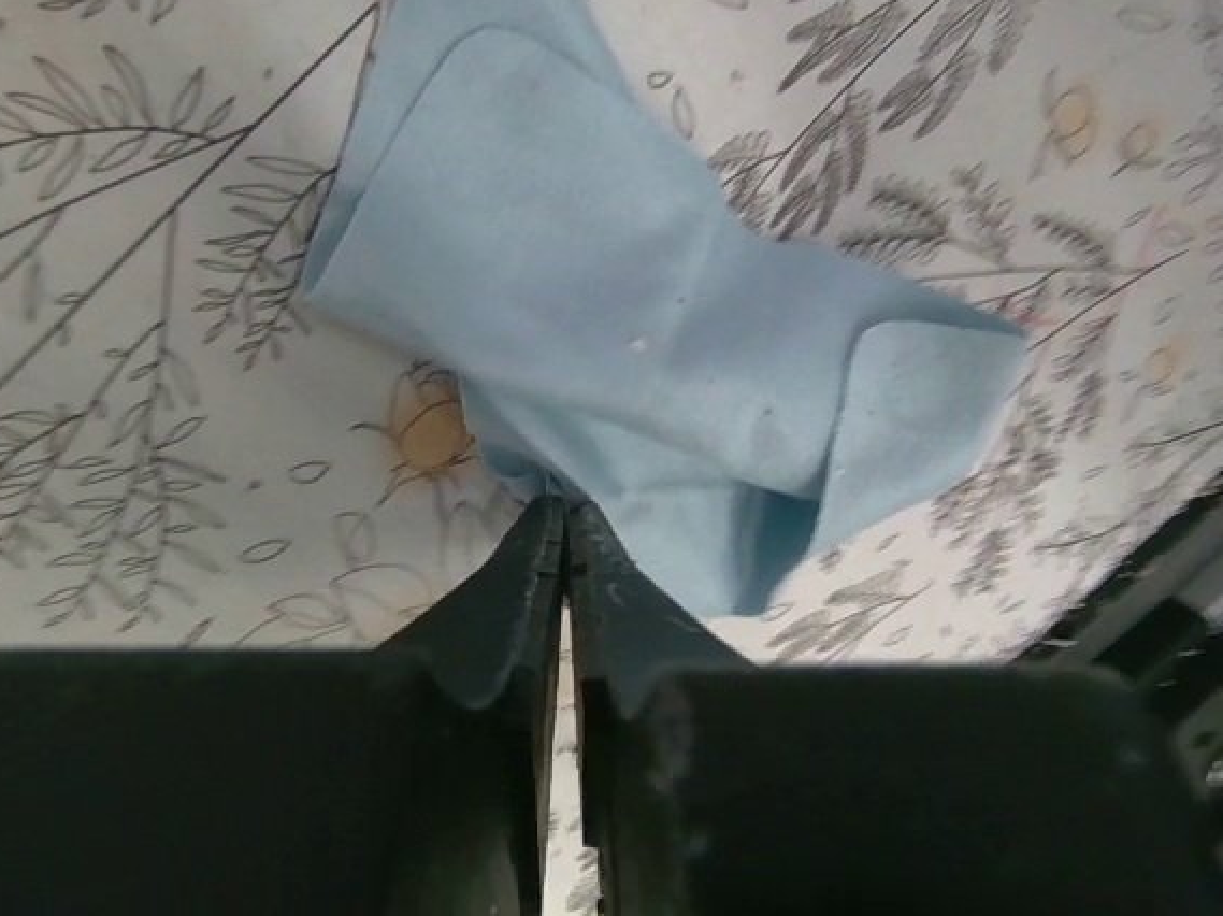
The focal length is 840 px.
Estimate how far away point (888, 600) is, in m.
0.19
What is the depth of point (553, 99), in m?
0.12
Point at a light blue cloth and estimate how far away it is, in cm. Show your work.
Position in the image: (753, 394)
Edges: (377, 61), (885, 515)
Size in pixels = sqrt((885 - 377)^2 + (515 - 61)^2) = 681 px
Physical size: about 11.0 cm
Depth = focal length * physical size / size in pixels = 840 * 11.0 / 681 = 13.6 cm
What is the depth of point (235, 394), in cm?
12.7
